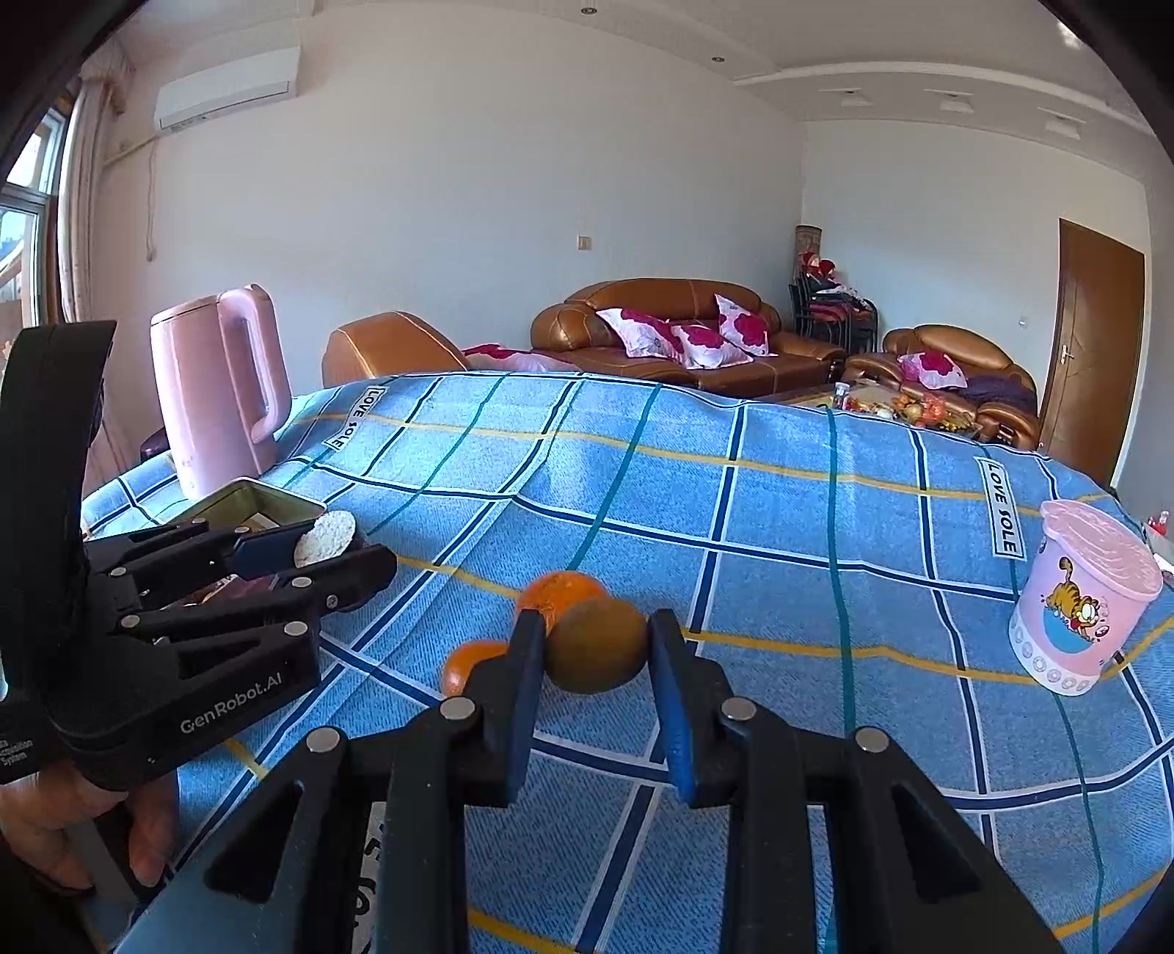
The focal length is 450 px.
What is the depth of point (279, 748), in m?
0.141
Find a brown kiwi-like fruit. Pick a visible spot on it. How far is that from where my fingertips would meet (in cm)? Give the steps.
Where the fingertips would meet: pixel (596, 629), depth: about 12.9 cm
Brown kiwi-like fruit: pixel (596, 647), depth: about 10.9 cm
Forward = object depth - fingertip depth = 10.9 - 12.9 = -2.0 cm
Right of the fingertips: about 0.0 cm
Down from the fingertips: about -0.1 cm
Distance = sqrt(forward^2 + right^2 + down^2) = sqrt((-2.0)^2 + 0.0^2 + (-0.1)^2) = 2.0 cm
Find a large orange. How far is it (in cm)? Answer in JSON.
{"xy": [552, 594], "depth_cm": 19.6}
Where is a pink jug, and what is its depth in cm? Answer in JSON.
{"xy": [221, 379], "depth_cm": 33.6}
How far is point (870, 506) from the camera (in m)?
0.276
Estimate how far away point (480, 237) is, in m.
2.119
